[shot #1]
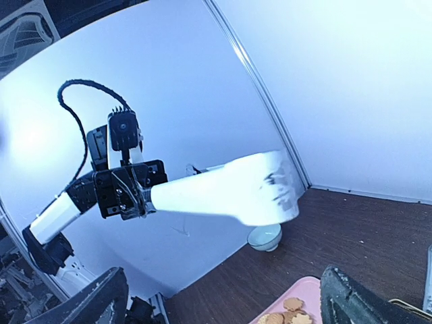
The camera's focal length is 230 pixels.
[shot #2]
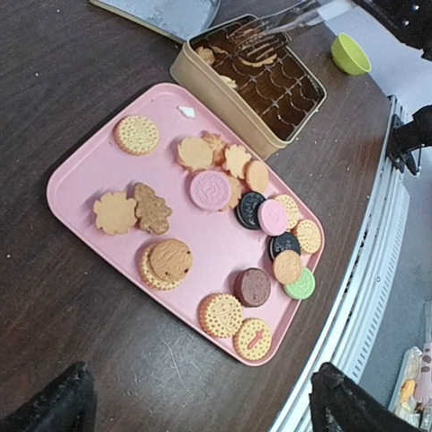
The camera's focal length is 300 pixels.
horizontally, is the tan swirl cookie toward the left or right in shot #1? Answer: right
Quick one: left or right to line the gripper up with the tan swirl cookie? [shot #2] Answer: left
